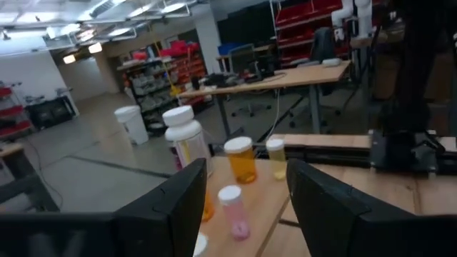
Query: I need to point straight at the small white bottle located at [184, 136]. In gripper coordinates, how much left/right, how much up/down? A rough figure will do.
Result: 0.09 m left, 0.09 m down
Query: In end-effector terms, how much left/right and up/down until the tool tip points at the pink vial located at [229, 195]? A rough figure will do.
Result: 0.01 m left, 0.10 m down
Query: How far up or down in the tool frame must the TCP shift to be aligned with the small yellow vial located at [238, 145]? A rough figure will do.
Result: 0.09 m down
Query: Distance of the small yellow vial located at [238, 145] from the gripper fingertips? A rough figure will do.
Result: 0.26 m
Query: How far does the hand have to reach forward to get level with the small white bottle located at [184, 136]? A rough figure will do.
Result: 0.26 m
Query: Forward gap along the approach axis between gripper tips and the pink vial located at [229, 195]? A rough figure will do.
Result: 0.12 m
